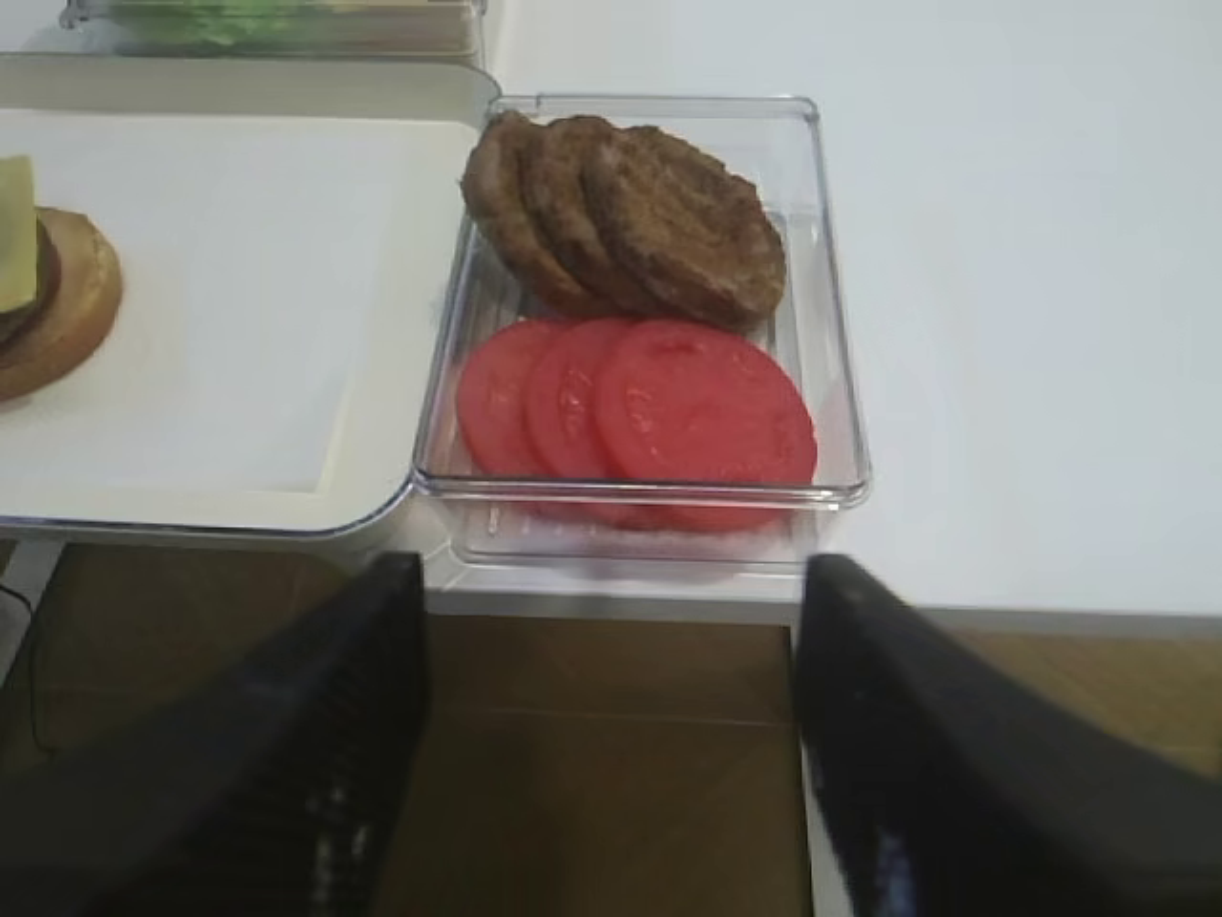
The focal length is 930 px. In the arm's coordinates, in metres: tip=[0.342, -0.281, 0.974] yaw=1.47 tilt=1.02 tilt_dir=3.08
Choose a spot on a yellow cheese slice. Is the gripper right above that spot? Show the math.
Yellow cheese slice: pixel (20, 218)
Spot straight below the gripper: (640, 877)
Gap right in the image ≈ -0.219 m
Gap up in the image ≈ 0.209 m
Image right, in the arm's axes = (cos(yaw), sin(yaw)) = (cos(1.47), sin(1.47)) = (0.101, 0.995)
Image up, in the arm's axes = (-sin(yaw), cos(yaw)) = (-0.995, 0.101)
Move = gap right * image right + gap up * image up = -0.219 * (0.101, 0.995) + 0.209 * (-0.995, 0.101) = (-0.230, -0.197) m
Target = tip + move = (0.342, -0.281) + (-0.230, -0.197) = (0.112, -0.478) m
Distance to move = sqrt((-0.230)^2 + (-0.197)^2) = 0.303 m
Lined up (within 0.02 m)? 0.303 >= 0.02, so no
